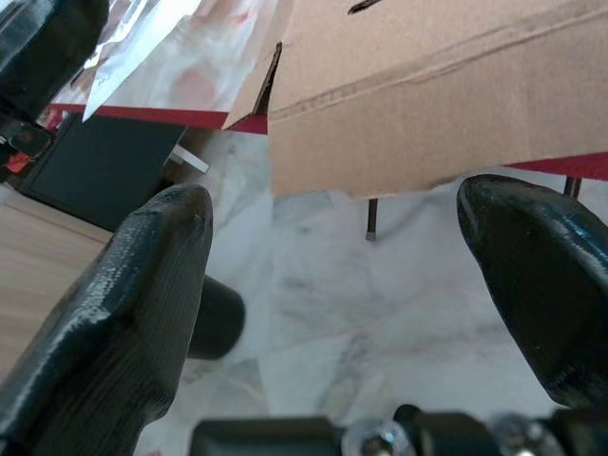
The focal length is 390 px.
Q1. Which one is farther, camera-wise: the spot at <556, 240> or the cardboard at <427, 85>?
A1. It's the cardboard at <427, 85>.

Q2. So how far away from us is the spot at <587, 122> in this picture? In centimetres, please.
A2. Its depth is about 8.2 centimetres.

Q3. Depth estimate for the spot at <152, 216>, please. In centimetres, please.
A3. Its depth is about 7.0 centimetres.

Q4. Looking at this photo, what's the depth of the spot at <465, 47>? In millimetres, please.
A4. About 106 millimetres.

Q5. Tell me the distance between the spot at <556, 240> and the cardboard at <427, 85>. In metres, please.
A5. Roughly 0.064 metres in a straight line.

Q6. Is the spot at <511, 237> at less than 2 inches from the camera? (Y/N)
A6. N

